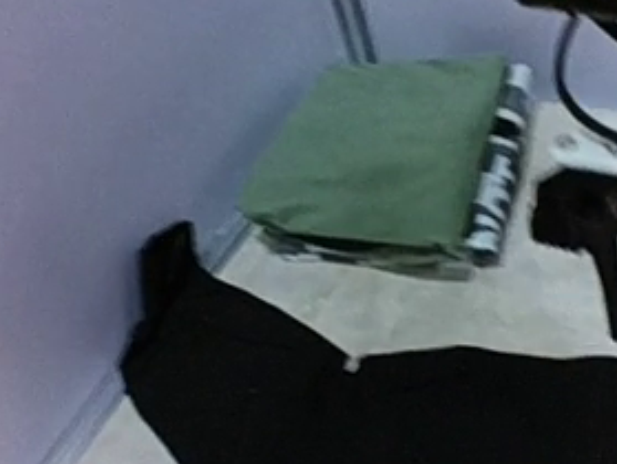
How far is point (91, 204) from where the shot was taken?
62.8 cm

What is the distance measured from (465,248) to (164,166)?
28.6 centimetres

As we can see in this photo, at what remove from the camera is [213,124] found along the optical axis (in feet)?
2.420

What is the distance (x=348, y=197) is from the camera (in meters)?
0.645

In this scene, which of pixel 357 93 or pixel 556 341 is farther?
pixel 357 93

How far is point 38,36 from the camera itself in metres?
0.552

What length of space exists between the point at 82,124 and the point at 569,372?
0.429 meters

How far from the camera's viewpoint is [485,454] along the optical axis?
48.8cm

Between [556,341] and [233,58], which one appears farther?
[233,58]

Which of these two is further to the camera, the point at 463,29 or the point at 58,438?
the point at 463,29

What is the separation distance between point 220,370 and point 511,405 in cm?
24.4

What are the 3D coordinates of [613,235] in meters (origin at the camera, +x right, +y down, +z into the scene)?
(0.107, 0.001, 0.250)

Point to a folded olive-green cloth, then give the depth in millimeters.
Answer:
[381, 155], 658 millimeters

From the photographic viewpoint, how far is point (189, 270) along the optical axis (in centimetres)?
71.5

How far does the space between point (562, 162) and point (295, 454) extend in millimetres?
335

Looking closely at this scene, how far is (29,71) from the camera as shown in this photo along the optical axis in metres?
0.554

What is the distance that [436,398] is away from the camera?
52.7 cm

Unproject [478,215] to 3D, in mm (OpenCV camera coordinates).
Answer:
(142, -14, 619)
